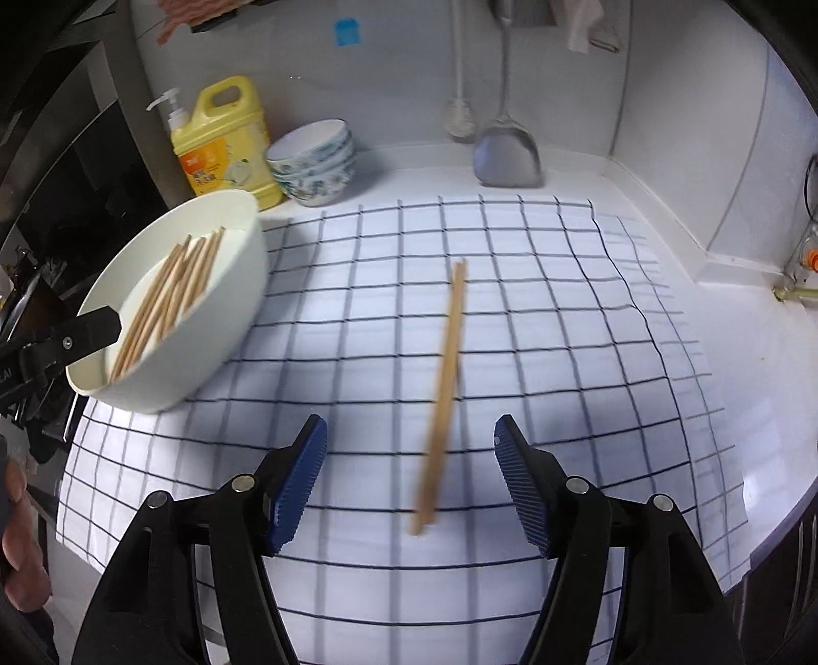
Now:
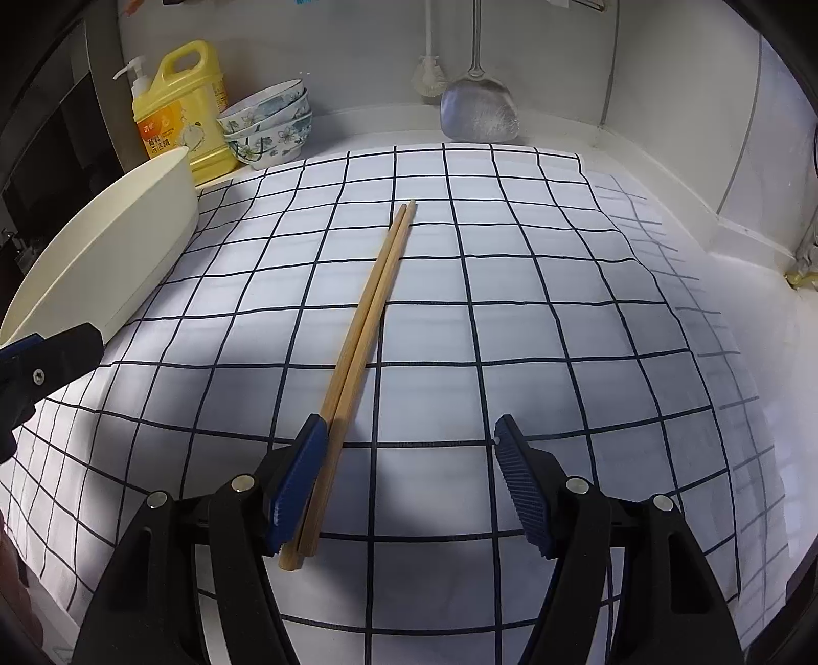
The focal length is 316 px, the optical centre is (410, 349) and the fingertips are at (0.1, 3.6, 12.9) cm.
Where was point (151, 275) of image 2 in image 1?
[239, 316]
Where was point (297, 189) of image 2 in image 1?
[357, 236]
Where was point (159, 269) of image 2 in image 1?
[244, 310]
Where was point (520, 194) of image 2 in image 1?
[545, 245]
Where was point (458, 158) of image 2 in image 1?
[495, 211]
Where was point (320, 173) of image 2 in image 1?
[376, 221]
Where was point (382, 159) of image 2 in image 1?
[431, 210]
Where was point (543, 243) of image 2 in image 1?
[563, 296]
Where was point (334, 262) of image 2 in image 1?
[411, 316]
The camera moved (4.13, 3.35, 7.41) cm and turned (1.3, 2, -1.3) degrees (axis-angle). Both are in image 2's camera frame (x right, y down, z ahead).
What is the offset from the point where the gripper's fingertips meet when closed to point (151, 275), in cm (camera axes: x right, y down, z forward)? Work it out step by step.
Same point in image 1: (239, 316)
Lens distortion: too large to triangulate
Estimated depth ≈ 17.7 cm
Right of the camera ≈ -20.0 cm
Down from the camera ≈ -5.7 cm
From the fingertips = (right, down, depth) - fingertips = (-20.0, -5.7, 17.7) - (0.1, 3.6, 12.9) = (-20.1, -9.3, 4.8) cm
Between the fingers? no
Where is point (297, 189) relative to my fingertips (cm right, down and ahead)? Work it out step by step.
Same point in image 1: (357, 236)
Lens distortion: too large to triangulate
Estimated depth ≈ 25.9 cm
Right of the camera ≈ -10.8 cm
Down from the camera ≈ -15.3 cm
From the fingertips = (right, down, depth) - fingertips = (-10.8, -15.3, 25.9) - (0.1, 3.6, 12.9) = (-10.9, -18.9, 13.0) cm
Between the fingers? no
